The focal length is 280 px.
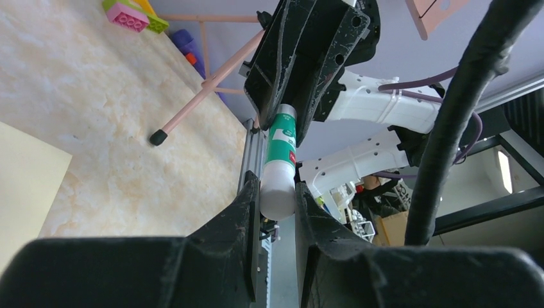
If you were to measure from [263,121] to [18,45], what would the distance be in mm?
342

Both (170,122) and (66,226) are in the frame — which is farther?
(170,122)

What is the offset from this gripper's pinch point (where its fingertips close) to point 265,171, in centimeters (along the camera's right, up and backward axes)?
(-0.6, 1.0, -0.7)

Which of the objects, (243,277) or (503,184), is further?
(503,184)

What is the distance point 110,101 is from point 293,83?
1.025ft

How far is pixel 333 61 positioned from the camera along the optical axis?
0.720 ft

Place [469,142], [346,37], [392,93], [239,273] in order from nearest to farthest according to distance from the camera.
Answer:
[239,273] < [346,37] < [392,93] < [469,142]

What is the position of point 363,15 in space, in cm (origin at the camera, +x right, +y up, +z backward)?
(6.9, 11.1, -22.0)

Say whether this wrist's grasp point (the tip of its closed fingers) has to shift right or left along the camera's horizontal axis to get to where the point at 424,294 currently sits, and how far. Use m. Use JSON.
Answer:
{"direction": "right", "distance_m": 0.016}

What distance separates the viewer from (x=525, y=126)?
4.071m

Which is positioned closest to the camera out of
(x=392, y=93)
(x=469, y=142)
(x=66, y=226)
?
(x=66, y=226)

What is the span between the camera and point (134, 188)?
385 mm

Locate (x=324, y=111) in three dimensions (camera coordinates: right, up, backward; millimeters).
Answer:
(64, 56, -372)

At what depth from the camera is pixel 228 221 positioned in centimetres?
9.0

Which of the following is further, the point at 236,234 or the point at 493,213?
the point at 493,213

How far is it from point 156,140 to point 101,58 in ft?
0.497

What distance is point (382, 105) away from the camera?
1.301ft

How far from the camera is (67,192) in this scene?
0.307 metres

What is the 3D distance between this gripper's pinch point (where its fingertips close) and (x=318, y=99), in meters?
0.089

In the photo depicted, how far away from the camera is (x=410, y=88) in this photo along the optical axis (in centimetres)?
40.9

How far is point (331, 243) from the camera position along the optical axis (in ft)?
0.234

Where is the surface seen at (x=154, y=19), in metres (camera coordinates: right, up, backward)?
(-0.252, 0.277, -0.565)

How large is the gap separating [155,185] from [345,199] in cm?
89.8

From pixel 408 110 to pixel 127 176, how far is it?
0.415 m

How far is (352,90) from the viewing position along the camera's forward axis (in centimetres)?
37.2

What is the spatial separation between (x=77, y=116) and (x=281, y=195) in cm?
34.6

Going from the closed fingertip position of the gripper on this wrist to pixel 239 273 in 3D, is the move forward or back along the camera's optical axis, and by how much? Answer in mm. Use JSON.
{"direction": "back", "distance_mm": 70}
